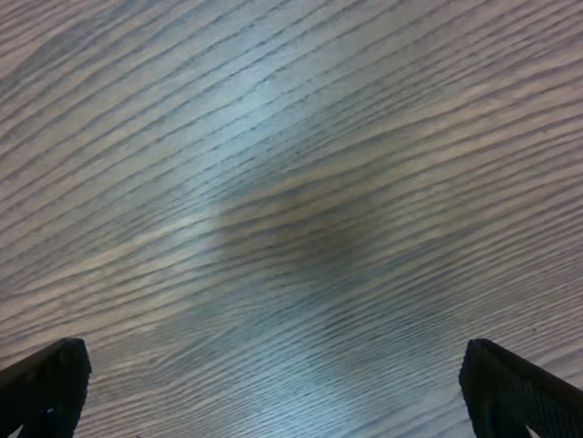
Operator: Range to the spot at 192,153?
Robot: approx. 21.9 centimetres
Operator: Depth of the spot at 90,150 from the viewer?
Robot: approx. 21.7 centimetres
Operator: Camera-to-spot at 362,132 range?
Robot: approx. 22.0 centimetres
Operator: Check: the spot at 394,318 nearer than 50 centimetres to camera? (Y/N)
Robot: Y
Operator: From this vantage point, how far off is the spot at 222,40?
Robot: approx. 20.9 centimetres
